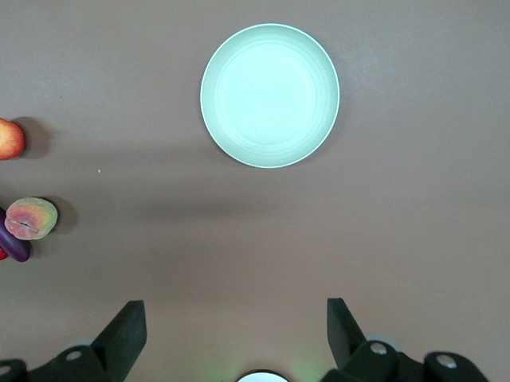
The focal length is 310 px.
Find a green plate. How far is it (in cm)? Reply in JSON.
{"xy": [269, 91], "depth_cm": 51.5}
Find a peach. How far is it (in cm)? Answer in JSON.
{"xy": [30, 219], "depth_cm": 55.3}
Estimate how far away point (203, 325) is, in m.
0.651
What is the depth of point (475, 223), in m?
0.551
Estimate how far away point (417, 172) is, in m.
0.535
